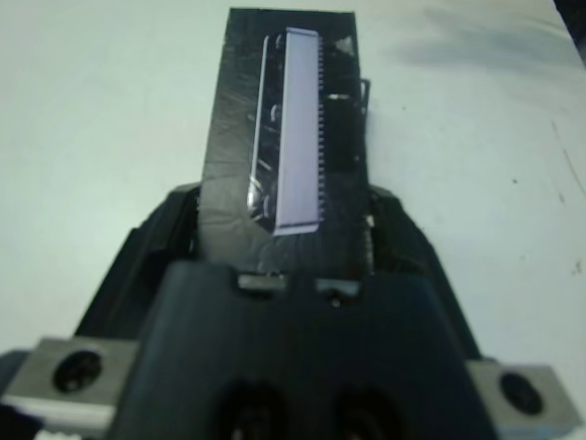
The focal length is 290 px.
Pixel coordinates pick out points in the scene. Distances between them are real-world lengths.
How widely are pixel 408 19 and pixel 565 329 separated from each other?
300 mm

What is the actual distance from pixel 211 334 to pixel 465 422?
0.124 feet

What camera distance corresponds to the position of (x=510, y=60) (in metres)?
0.277

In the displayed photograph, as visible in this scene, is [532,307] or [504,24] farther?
[504,24]

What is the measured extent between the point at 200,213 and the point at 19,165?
17.2 cm

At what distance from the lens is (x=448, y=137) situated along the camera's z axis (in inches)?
8.86

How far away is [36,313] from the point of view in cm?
14.0

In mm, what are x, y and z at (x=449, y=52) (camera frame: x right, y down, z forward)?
(146, -156, 276)

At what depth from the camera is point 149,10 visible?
0.271m

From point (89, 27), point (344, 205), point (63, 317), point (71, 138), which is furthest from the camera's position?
point (89, 27)

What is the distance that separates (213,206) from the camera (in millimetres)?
92

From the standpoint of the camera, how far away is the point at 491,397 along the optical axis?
1.95 inches

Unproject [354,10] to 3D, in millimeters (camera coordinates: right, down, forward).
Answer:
(64, -219, 305)

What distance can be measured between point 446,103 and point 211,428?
0.903ft

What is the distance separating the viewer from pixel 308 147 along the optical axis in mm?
100

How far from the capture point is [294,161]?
0.098 m

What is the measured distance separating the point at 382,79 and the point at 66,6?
30.3 cm

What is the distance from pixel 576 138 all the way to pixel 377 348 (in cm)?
29.8

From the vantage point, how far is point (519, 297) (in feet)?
0.563

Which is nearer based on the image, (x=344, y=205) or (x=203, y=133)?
(x=344, y=205)

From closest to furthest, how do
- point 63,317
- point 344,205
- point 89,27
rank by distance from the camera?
point 344,205 < point 63,317 < point 89,27

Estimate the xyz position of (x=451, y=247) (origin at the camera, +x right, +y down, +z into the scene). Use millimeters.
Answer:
(96, 17, 182)

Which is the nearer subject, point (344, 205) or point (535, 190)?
point (344, 205)
